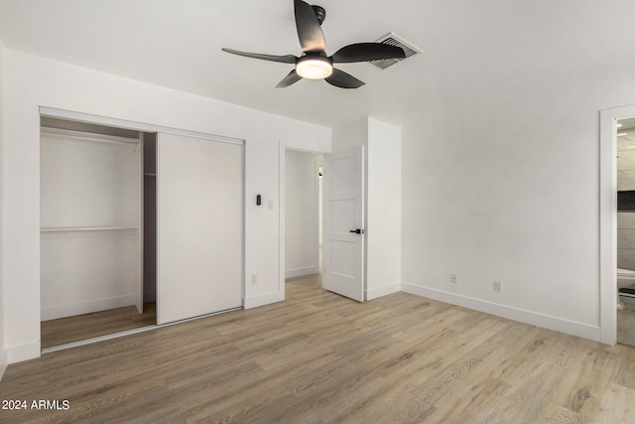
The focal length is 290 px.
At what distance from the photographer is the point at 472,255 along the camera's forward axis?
12.3 ft

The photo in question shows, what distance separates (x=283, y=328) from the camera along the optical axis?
315 cm

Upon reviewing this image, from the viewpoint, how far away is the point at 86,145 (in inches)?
142

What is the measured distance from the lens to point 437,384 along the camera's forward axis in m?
2.13

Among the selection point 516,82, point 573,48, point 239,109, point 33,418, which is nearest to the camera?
point 33,418

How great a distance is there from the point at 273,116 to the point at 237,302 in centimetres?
250

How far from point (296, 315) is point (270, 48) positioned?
2.84m

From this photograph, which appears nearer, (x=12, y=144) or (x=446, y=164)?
(x=12, y=144)

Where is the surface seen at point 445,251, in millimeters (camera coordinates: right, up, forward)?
(1786, -552, 4043)

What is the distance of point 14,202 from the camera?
2.43 metres

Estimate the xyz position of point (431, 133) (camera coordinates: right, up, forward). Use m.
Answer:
(1.64, 1.13, 4.19)

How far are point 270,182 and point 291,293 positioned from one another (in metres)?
1.74

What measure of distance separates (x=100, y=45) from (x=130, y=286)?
2.95 meters

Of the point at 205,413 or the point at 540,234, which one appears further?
the point at 540,234

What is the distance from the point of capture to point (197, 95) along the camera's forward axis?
3.36m

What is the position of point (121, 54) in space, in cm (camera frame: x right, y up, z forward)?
(-167, 134, 248)

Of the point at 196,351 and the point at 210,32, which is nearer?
the point at 210,32

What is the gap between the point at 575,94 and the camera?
115 inches

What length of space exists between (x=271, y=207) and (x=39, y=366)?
266 cm

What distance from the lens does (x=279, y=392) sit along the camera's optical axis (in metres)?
2.05

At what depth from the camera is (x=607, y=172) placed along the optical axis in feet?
9.04

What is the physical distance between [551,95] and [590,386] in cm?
271

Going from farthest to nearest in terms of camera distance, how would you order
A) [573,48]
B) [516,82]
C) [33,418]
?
[516,82]
[573,48]
[33,418]
